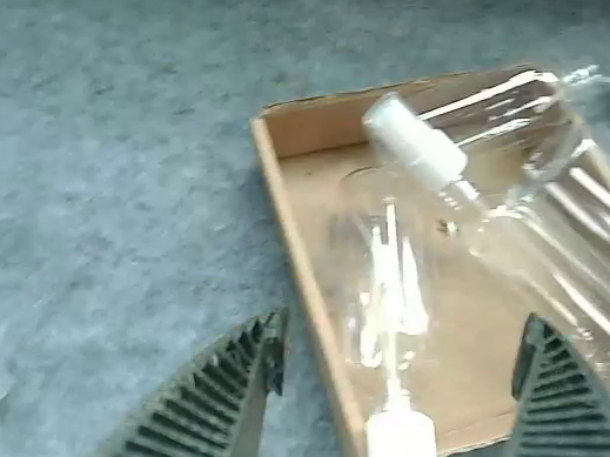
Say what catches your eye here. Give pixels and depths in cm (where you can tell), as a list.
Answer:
- boxed bottles (562,235): 25.8 cm
- cardboard box (305,235)

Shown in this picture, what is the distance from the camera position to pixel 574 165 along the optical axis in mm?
247

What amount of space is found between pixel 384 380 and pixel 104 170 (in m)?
0.165

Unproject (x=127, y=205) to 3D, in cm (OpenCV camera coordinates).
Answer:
(-8.4, -1.1, 25.7)

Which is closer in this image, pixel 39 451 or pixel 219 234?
pixel 39 451

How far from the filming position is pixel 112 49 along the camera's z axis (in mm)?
291

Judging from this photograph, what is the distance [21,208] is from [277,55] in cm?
15.1

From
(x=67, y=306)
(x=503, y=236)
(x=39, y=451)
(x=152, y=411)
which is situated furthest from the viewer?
(x=503, y=236)

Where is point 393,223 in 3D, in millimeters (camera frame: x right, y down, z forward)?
(44, -2, 260)

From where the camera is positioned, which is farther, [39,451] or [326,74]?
[326,74]

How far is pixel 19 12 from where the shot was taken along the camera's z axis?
29.6 centimetres

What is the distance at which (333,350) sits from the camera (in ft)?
0.643

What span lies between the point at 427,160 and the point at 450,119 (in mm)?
46

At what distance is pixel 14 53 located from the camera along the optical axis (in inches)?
11.23

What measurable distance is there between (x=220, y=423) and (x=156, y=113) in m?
0.218

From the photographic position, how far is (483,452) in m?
0.225

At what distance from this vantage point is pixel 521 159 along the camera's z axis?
279mm

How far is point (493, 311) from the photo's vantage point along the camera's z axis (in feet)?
0.809
